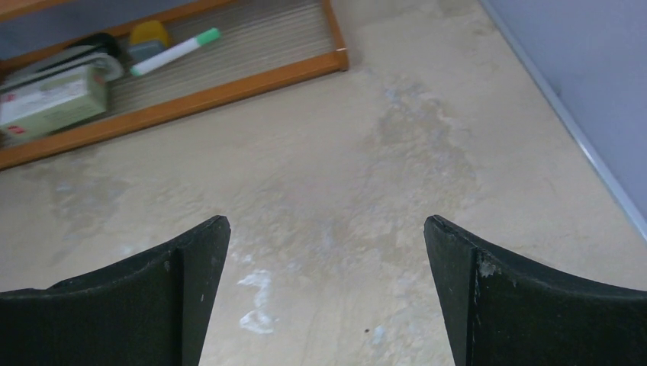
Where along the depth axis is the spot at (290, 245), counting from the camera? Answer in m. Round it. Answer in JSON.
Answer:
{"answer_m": 0.33}
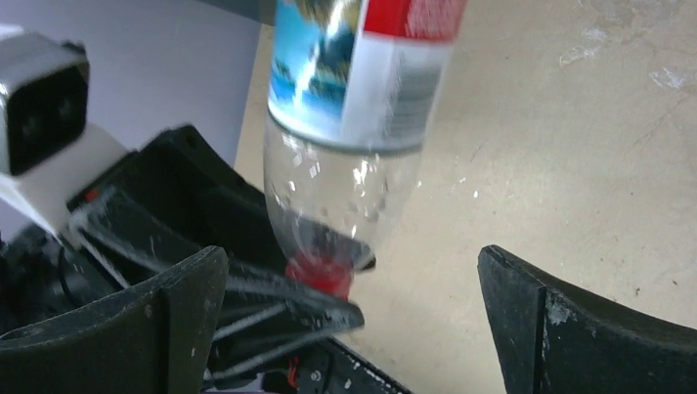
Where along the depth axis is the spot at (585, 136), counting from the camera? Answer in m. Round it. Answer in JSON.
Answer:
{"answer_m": 0.36}
